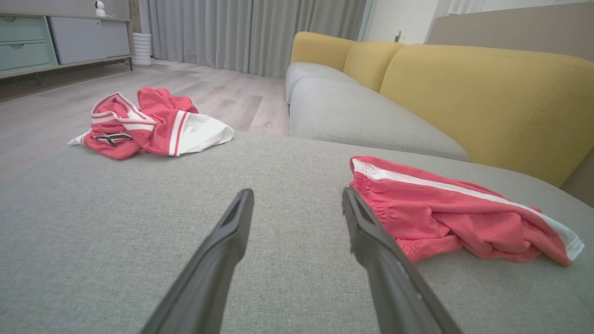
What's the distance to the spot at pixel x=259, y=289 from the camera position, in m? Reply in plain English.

The depth of the spot at pixel x=259, y=289 is 0.190 m.

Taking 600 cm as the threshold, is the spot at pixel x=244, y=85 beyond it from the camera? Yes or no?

No.

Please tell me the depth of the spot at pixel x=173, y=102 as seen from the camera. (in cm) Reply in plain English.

The depth of the spot at pixel x=173, y=102 is 42.4 cm.

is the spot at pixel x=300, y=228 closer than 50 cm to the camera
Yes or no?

Yes.

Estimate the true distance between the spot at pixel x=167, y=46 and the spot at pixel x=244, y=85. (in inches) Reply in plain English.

The distance from the spot at pixel x=167, y=46 to the spot at pixel x=244, y=85 is 68.5 in.

